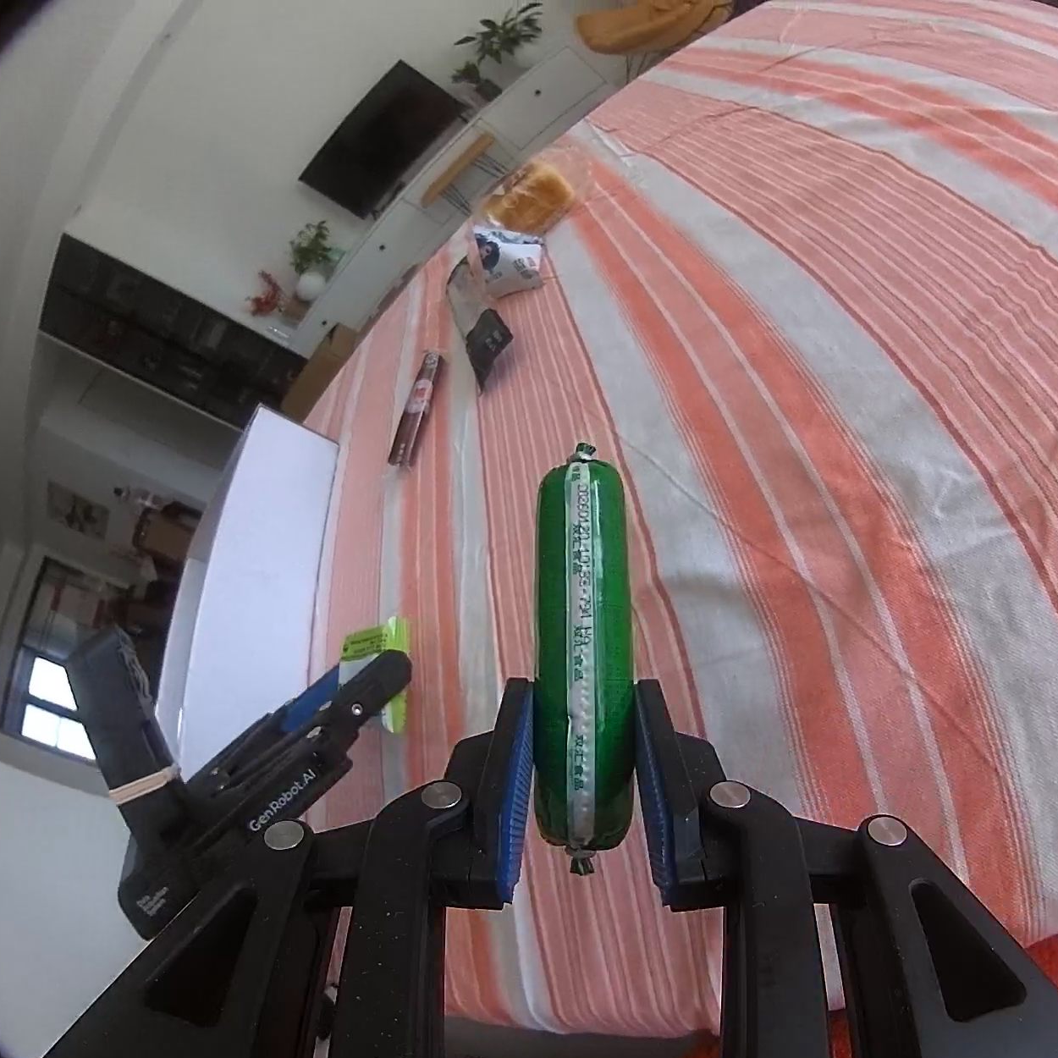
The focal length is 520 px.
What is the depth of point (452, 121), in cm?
195.7
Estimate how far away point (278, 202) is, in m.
2.07
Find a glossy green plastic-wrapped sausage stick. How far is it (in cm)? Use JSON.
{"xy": [584, 644], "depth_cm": 11.0}
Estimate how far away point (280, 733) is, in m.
0.23
